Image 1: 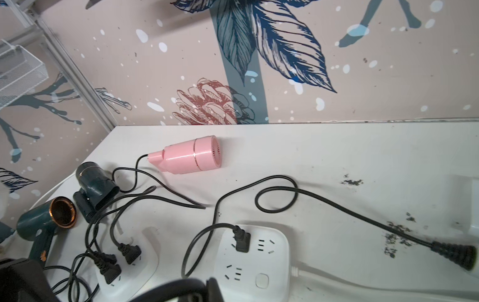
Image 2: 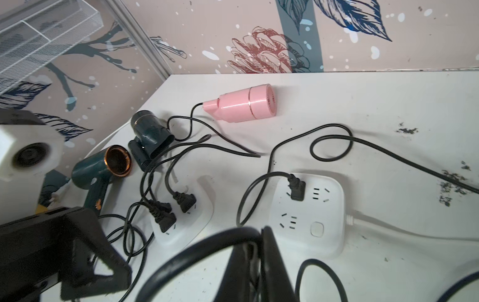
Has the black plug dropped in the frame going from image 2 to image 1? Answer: Yes
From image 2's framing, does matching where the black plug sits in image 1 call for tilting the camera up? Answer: Yes
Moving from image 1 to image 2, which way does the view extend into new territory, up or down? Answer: Down
